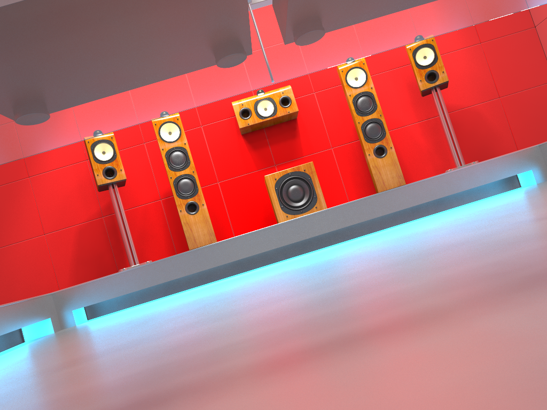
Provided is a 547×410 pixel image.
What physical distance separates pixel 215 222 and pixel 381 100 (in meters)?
1.74

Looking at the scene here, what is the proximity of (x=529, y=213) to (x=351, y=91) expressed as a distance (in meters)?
2.15

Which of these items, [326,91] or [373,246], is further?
[326,91]

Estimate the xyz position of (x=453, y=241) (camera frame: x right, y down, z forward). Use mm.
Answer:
(549, 110, 1446)

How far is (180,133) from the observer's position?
11.3 ft

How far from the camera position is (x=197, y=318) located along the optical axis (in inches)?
57.0

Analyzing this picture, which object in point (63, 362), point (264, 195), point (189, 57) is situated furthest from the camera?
point (264, 195)

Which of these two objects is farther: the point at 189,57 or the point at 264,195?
the point at 264,195

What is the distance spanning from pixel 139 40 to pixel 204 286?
8.50 feet

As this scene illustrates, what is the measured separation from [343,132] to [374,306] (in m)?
3.29

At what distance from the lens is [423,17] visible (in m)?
0.87

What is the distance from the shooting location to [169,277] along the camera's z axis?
3122mm

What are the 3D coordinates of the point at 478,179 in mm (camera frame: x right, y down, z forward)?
(1383, -171, 3189)

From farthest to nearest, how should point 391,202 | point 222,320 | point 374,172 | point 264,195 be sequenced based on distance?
1. point 264,195
2. point 374,172
3. point 391,202
4. point 222,320

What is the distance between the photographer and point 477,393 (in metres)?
0.38

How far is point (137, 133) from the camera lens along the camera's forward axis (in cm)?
399

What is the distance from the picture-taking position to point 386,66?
160 inches

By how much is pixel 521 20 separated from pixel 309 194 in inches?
100

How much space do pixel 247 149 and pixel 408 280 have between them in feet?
10.1

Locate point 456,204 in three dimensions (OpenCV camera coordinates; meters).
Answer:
(1.30, -0.01, 3.38)

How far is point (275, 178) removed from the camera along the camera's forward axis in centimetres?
335

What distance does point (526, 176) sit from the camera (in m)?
3.27

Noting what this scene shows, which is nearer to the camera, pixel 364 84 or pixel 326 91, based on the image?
pixel 364 84
